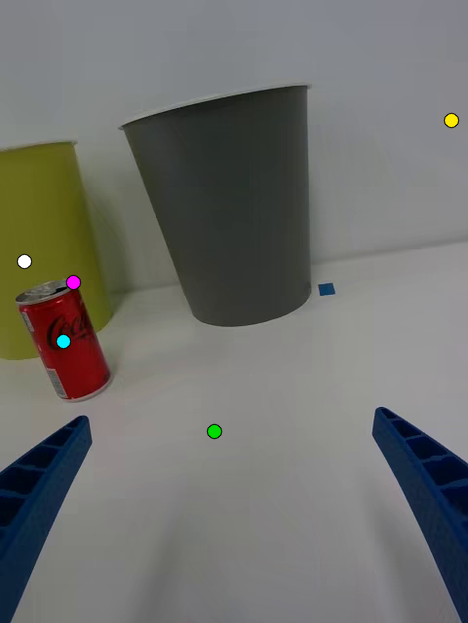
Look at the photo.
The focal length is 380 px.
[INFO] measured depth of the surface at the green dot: 28.4 cm
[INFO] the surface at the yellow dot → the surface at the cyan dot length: 52.5 cm
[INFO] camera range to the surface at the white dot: 41.3 cm
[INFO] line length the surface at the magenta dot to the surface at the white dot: 11.0 cm
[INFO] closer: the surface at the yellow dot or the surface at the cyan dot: the surface at the cyan dot
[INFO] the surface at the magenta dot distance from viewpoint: 34.5 cm
